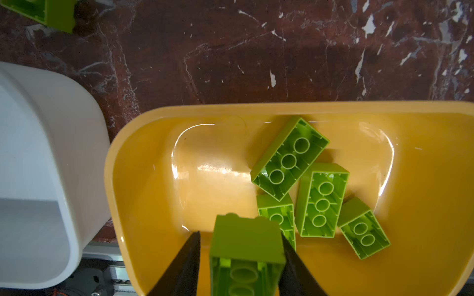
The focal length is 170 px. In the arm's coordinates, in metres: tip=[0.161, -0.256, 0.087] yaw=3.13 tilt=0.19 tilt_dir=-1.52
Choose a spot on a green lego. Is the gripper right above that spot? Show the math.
Green lego: pixel (247, 260)
Where the gripper would land: (234, 243)
Offset right in the picture ~ 0.006 m
Offset up in the picture ~ 0.011 m (as if seen from straight overhead; perspective puts the point's pixel below the landing spot)
Picture right, in the arm's axes = (cos(yaw), sin(yaw)) = (cos(3.13), sin(3.13)) = (-1.000, 0.012)
Picture up, in the arm's axes = (-sin(yaw), cos(yaw)) = (-0.012, -1.000)
Move = offset right * picture right + offset up * picture up = 0.006 * (-1.000, 0.012) + 0.011 * (-0.012, -1.000) = (-0.006, -0.011) m
Goal = tip + move = (0.161, -0.256) + (-0.006, -0.011) = (0.155, -0.267) m
Distance to move = sqrt((-0.006)**2 + (-0.011)**2) = 0.013 m
Lined up (within 0.02 m)? 0.013 < 0.02, so yes
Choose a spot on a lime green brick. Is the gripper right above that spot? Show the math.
Lime green brick: pixel (275, 210)
Where the gripper would land: (234, 243)
Offset right in the picture ~ 0.037 m
Offset up in the picture ~ -0.019 m (as if seen from straight overhead; perspective puts the point's pixel above the landing spot)
Picture right, in the arm's axes = (cos(yaw), sin(yaw)) = (cos(3.13), sin(3.13)) = (-1.000, 0.012)
Picture up, in the arm's axes = (-sin(yaw), cos(yaw)) = (-0.012, -1.000)
Move = offset right * picture right + offset up * picture up = 0.037 * (-1.000, 0.012) + (-0.019) * (-0.012, -1.000) = (-0.037, 0.019) m
Goal = tip + move = (0.161, -0.256) + (-0.037, 0.019) = (0.124, -0.237) m
Distance to move = sqrt((-0.037)**2 + 0.019**2) = 0.042 m
Lined up (within 0.02 m)? 0.042 >= 0.02, so no
